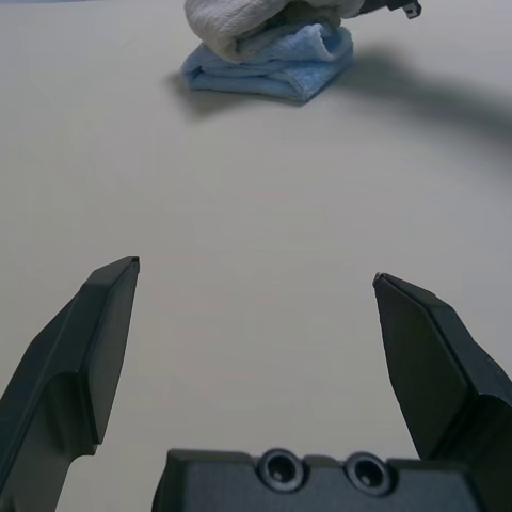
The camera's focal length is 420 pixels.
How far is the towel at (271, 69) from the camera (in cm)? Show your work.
Actual span ≈ 16.3 cm
Edge pixels: (188, 84), (352, 55)
Span in pixels = √((352 - 188)² + (84 - 55)²) = 167 px
Depth = focal length × actual span / span in pixels = 420 × 16.3 / 167 = 41.0 cm
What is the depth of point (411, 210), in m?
0.281
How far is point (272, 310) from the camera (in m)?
0.247
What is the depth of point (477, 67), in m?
0.379
